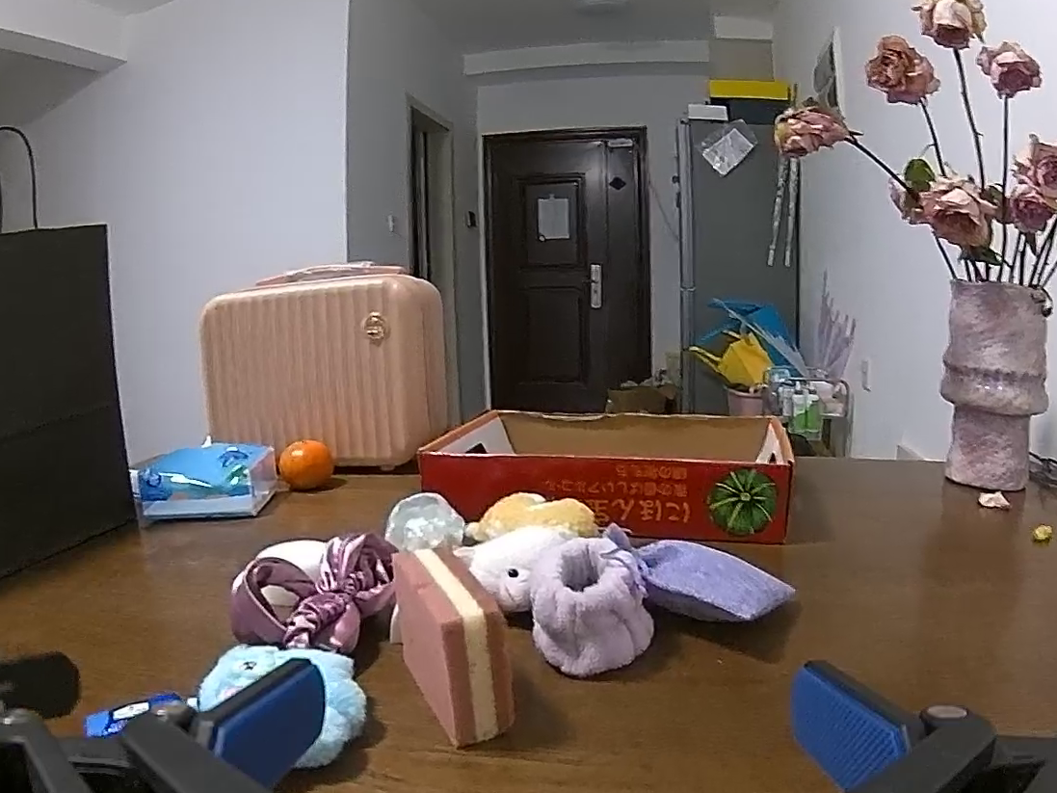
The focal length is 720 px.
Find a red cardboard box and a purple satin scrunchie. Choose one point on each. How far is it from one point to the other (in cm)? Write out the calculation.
Red cardboard box: at (690, 477), depth ≈ 59.5 cm
Purple satin scrunchie: at (353, 586), depth ≈ 43.8 cm
Gap in the image plane ≈ 25.0 cm
Depth gap = 59.5 − 43.8 = 15.7 cm
Straight-line distance = √(gap in the image plane² + depth gap²) = √(25.0² + 15.7²) = 29.5 cm
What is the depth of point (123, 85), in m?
2.816
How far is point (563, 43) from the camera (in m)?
4.202
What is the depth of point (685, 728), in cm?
34.7
